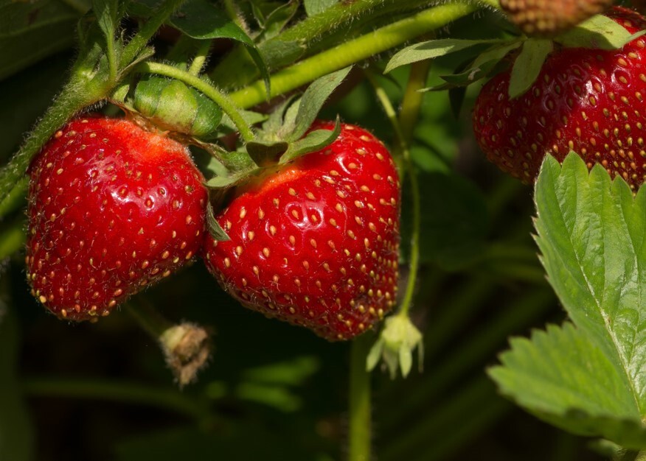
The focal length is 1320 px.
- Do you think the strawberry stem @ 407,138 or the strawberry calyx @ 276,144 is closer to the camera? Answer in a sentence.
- The strawberry calyx is closest.
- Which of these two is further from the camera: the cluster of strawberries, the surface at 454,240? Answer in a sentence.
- The surface at 454,240 is farther.
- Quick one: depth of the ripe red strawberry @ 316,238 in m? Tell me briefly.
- Estimated at 0.194 m.
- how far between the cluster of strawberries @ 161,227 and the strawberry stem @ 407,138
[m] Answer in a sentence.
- That's roughly 0.050 m.
